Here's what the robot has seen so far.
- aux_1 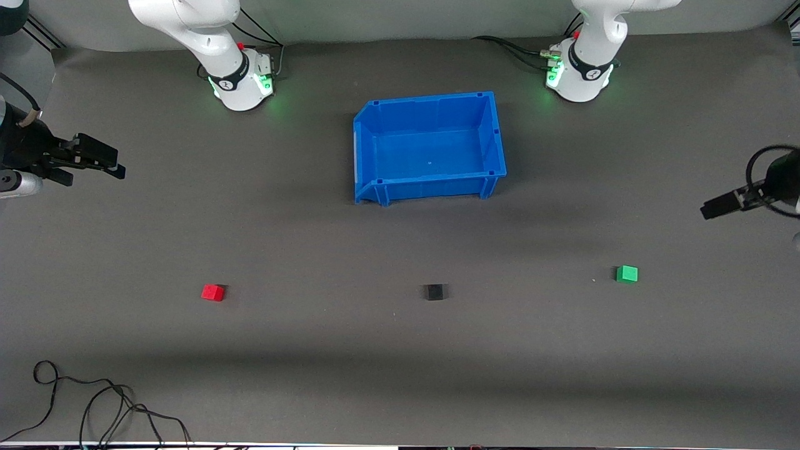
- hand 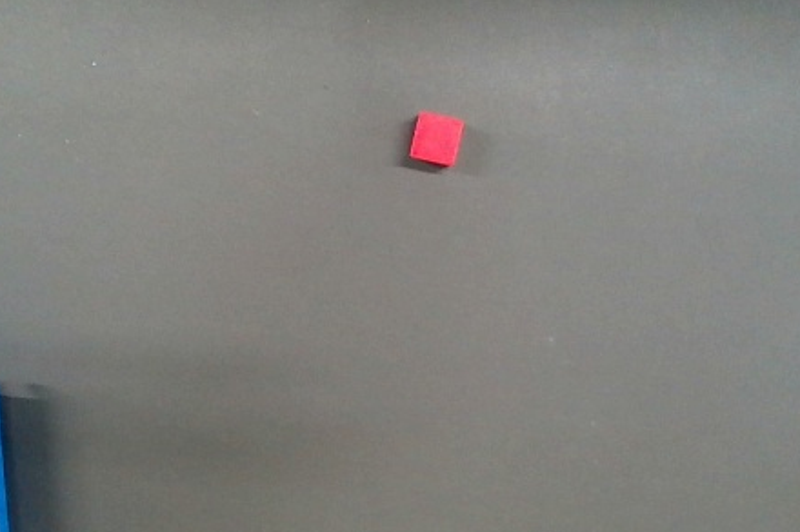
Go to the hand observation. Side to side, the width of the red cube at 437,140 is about 4 cm.
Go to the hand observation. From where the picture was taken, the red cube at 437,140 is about 55 cm away.
